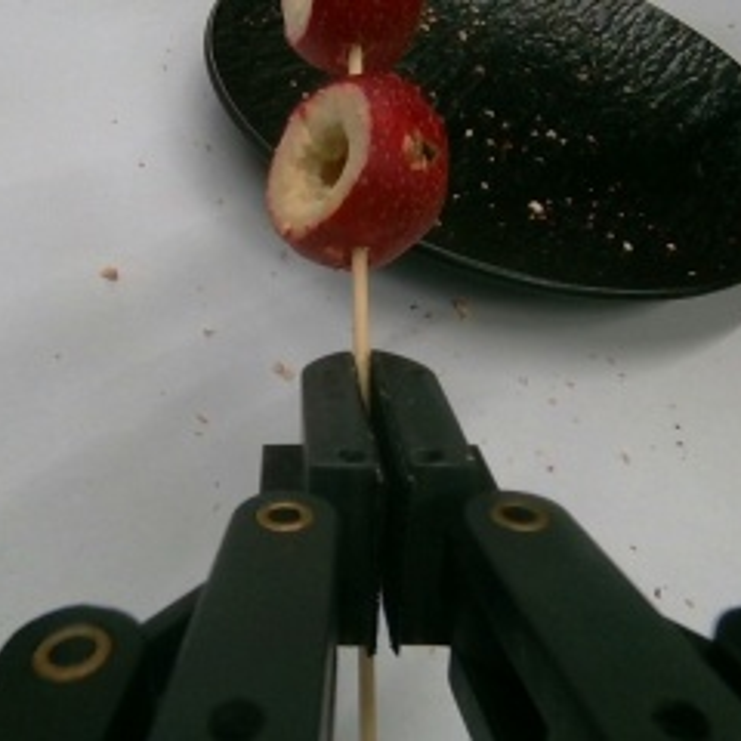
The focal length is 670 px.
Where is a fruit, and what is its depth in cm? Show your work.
Position in the image: (359, 165)
Opposite edges: (356, 75), (356, 245)
Span in the image = 245 - 75 = 170 px
Actual span ≈ 2.2 cm
Depth = focal length × actual span / span in the image = 670 × 2.2 / 170 = 8.7 cm
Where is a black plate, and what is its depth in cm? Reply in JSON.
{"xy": [631, 192], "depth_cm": 22.0}
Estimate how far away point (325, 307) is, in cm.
18.5
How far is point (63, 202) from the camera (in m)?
0.195
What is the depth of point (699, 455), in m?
0.172
